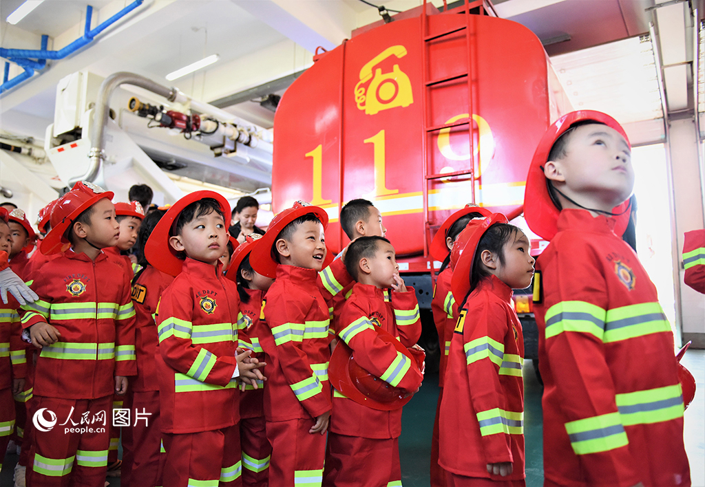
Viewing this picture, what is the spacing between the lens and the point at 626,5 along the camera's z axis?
4.79 m

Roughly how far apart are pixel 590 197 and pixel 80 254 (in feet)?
7.46

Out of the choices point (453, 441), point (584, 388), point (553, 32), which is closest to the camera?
point (584, 388)

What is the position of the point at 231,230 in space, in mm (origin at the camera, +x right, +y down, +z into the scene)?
(-1111, -117, 4117)

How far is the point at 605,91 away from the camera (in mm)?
6871

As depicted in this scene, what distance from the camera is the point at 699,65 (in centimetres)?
568

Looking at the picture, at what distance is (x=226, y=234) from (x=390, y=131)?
1702 millimetres

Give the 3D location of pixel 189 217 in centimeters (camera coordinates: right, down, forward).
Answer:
(-74, -12, 204)

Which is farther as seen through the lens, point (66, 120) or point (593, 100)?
point (593, 100)

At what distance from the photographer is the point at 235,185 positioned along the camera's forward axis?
960 centimetres

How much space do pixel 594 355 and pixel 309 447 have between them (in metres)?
1.29

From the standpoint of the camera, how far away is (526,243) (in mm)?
1691

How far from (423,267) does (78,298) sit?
205cm

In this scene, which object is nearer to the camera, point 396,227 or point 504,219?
point 504,219

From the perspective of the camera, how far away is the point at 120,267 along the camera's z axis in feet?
7.93

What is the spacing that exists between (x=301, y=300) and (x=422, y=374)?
24.3 inches

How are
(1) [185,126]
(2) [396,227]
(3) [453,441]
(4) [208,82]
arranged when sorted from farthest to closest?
(4) [208,82] → (1) [185,126] → (2) [396,227] → (3) [453,441]

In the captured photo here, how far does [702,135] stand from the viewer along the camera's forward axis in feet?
23.2

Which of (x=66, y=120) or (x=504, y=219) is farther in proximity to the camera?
(x=66, y=120)

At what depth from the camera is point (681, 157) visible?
23.2 ft

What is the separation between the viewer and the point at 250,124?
24.4 feet

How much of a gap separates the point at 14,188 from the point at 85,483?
9.20 meters

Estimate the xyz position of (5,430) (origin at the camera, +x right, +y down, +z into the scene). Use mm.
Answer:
(-1812, 977, 2340)
